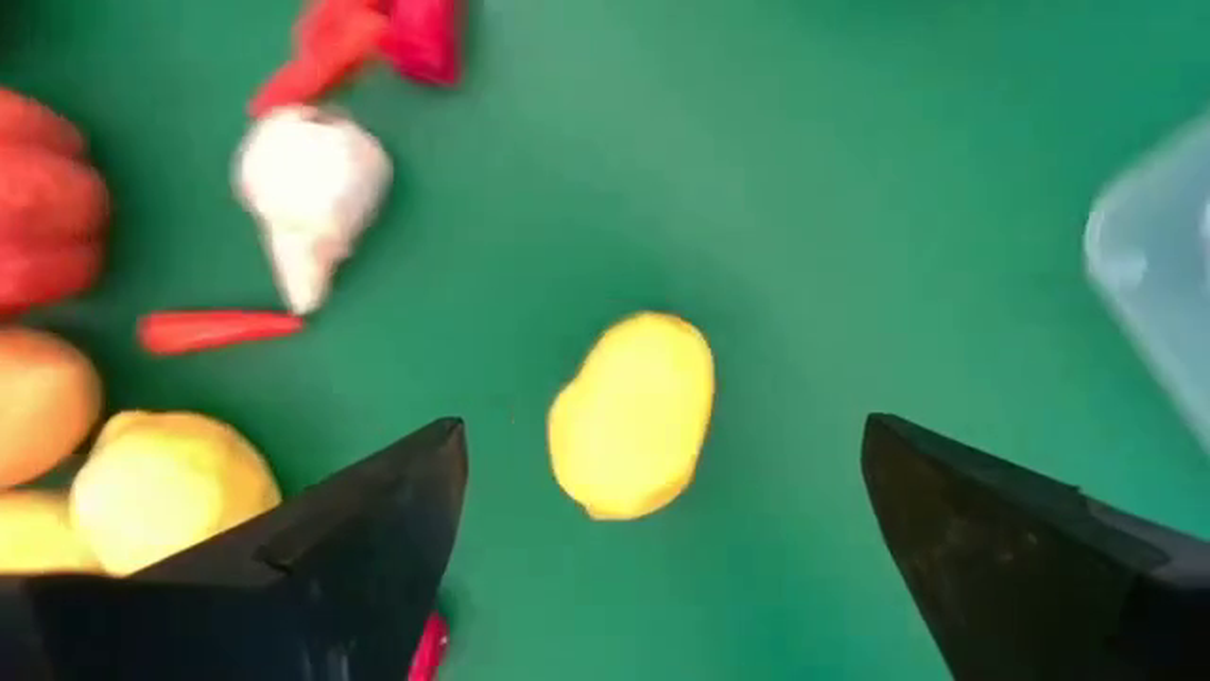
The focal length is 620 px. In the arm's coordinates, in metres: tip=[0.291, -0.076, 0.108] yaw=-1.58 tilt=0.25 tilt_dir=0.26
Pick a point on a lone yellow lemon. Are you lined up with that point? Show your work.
Lone yellow lemon: at (634, 415)
Going straight down, the gripper lands at: (653, 364)
Offset right in the image ≈ -0.006 m
Offset up in the image ≈ -0.017 m
Image right, in the arm's axes = (cos(yaw), sin(yaw)) = (cos(-1.58), sin(-1.58)) = (-0.009, -1.000)
Image up, in the arm's axes = (-sin(yaw), cos(yaw)) = (1.000, -0.009)
Move = offset right × image right + offset up × image up = -0.006 × (-0.009, -1.000) + (-0.017) × (1.000, -0.009) = (-0.017, 0.006) m
Target = tip + move = (0.291, -0.076) + (-0.017, 0.006) = (0.274, -0.070) m
Length of the move = √((-0.017)² + 0.006²) = 0.018 m
Lined up (within 0.02 m)? 0.018 < 0.02, so yes
